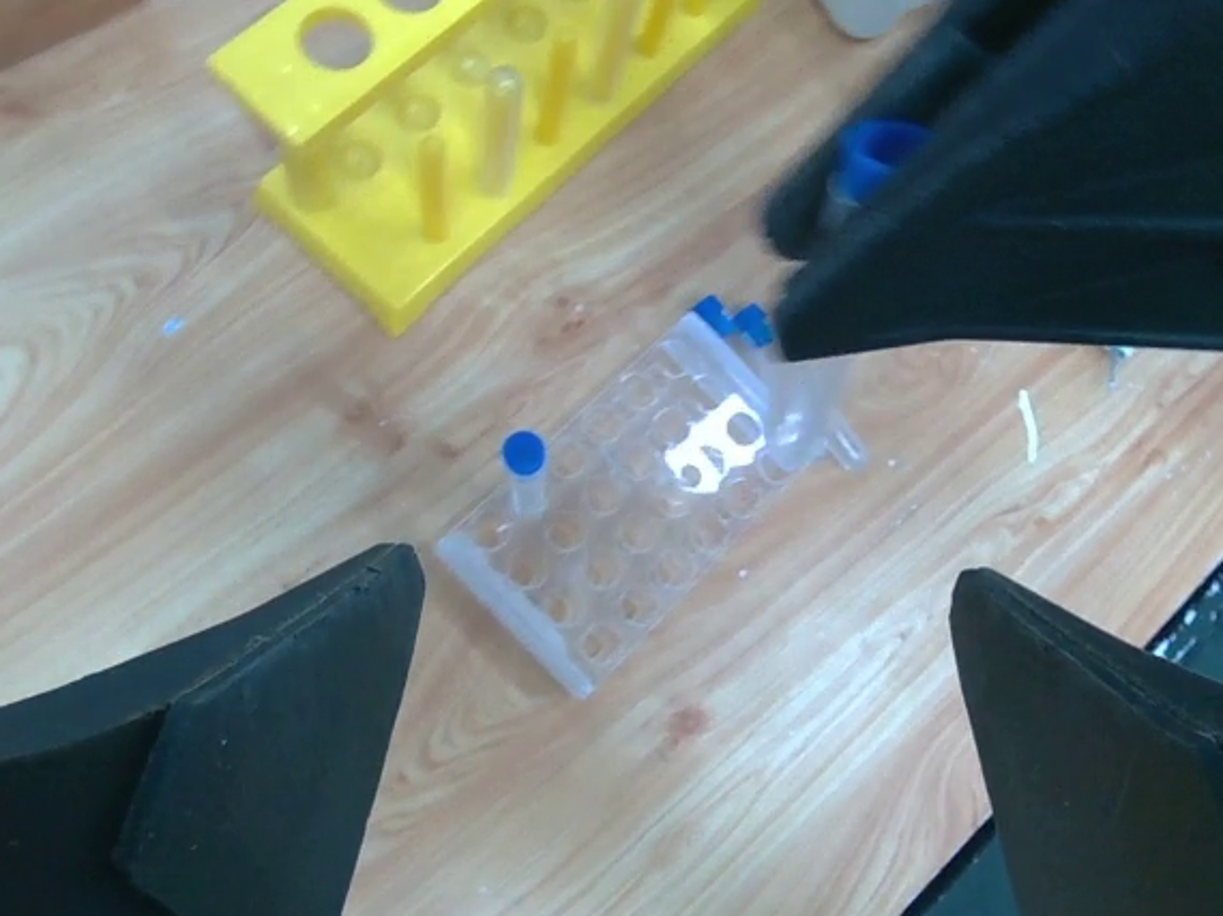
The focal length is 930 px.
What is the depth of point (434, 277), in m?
0.359
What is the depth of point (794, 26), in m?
0.439
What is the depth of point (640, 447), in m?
0.378
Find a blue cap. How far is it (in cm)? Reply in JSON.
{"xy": [880, 144], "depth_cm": 12.9}
